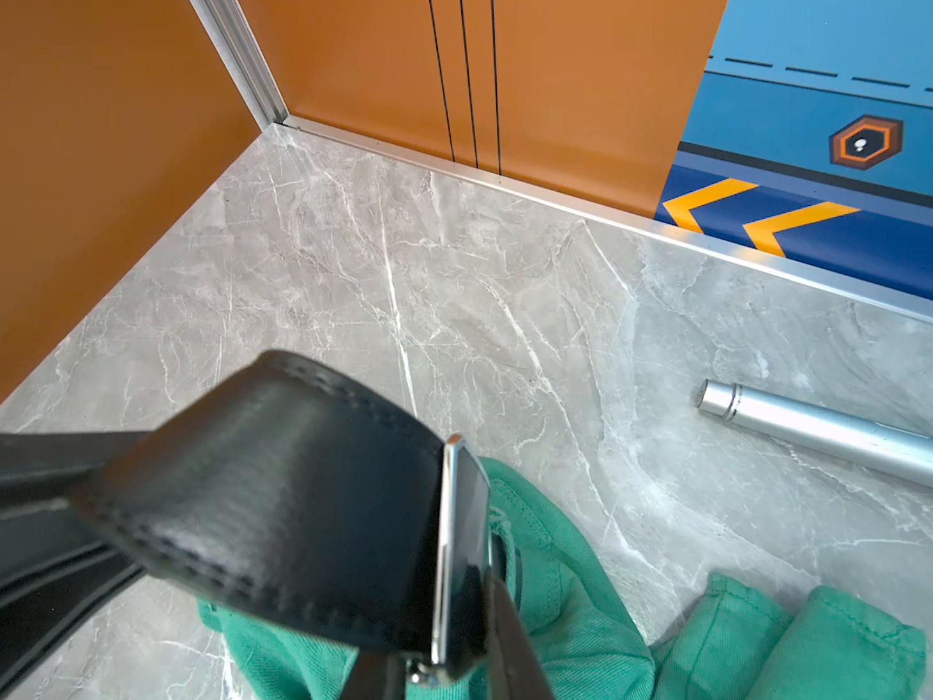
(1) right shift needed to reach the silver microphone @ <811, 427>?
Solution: Yes.
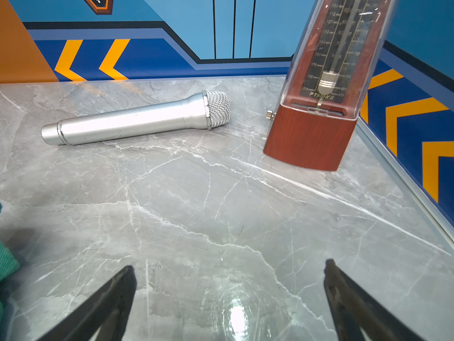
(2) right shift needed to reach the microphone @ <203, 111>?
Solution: No.
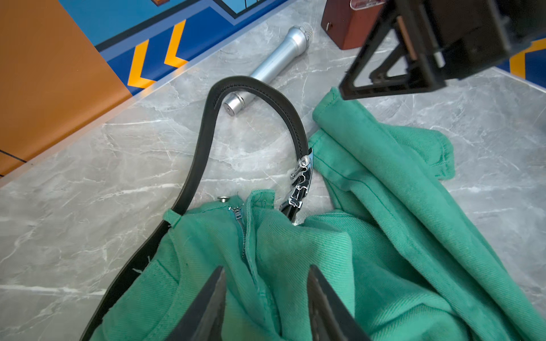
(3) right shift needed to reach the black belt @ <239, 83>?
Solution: No.
